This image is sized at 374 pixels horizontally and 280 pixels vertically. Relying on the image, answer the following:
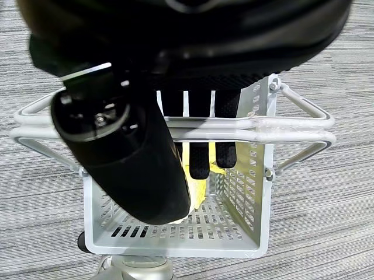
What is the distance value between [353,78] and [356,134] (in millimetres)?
291

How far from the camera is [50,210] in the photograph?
541 millimetres

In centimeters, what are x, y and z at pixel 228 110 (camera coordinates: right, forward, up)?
(2.8, 11.9, 2.4)

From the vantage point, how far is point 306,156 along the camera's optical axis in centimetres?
21.5

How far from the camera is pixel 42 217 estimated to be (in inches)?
21.06

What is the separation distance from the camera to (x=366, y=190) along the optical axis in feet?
2.219

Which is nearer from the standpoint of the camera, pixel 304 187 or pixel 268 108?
pixel 268 108

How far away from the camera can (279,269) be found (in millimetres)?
574

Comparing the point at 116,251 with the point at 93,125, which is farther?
the point at 116,251

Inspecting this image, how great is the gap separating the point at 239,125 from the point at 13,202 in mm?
725

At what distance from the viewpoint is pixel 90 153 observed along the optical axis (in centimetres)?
5.5

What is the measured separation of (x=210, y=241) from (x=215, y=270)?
37.4 cm

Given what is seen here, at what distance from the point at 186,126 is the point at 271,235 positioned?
0.641 metres

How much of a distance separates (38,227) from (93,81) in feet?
2.245

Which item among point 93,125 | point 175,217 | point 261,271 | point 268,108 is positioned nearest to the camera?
point 93,125

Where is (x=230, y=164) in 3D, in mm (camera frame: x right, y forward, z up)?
(33, 133, -14)

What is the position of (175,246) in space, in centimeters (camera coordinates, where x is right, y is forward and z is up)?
(-1.7, 25.8, -14.7)

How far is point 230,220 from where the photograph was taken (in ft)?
1.072

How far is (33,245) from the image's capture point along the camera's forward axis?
1.684 feet

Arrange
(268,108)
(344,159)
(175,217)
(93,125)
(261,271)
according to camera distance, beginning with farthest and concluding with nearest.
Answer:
1. (344,159)
2. (261,271)
3. (268,108)
4. (175,217)
5. (93,125)

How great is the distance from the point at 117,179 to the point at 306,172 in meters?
0.775

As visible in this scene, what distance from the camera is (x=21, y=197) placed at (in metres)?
0.541

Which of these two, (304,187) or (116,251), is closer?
(116,251)
